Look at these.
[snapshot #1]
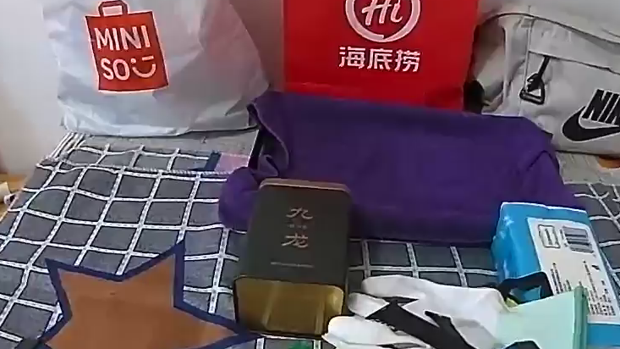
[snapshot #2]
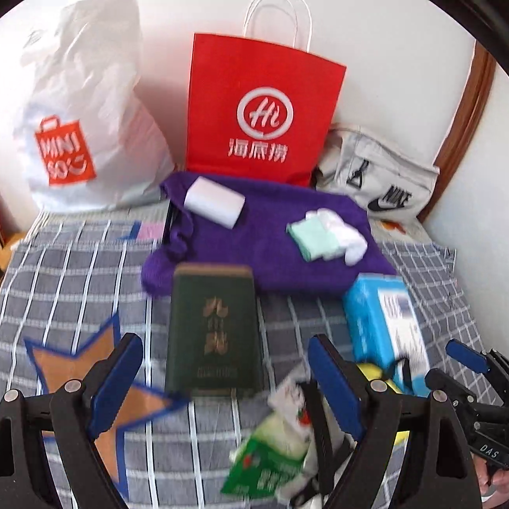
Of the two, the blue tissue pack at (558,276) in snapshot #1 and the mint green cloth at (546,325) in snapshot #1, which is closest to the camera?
the mint green cloth
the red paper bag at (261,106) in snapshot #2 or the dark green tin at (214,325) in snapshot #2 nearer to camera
the dark green tin
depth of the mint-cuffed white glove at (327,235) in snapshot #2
339 mm
